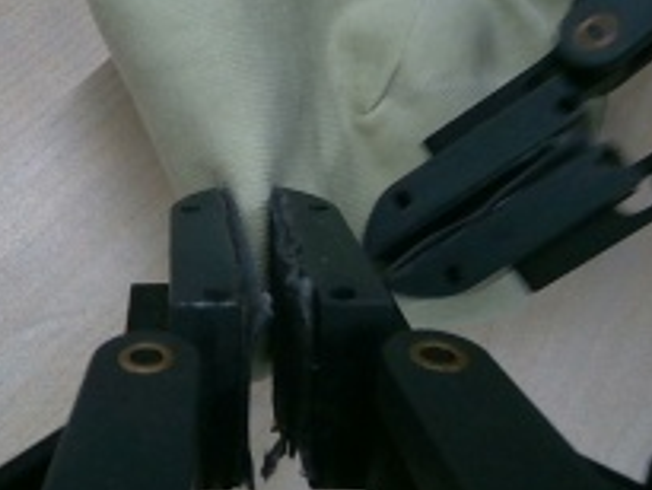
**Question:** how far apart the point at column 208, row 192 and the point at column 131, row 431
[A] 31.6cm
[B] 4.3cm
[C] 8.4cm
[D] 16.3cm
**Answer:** B

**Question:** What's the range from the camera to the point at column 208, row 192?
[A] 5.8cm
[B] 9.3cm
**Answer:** B

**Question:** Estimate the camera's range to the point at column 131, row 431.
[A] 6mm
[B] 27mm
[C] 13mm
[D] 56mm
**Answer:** D

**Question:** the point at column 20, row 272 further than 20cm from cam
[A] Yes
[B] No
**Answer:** B

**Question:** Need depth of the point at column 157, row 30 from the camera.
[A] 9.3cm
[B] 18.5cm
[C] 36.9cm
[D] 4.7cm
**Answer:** A

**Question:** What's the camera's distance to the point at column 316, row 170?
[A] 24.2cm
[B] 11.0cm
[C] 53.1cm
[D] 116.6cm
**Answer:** B

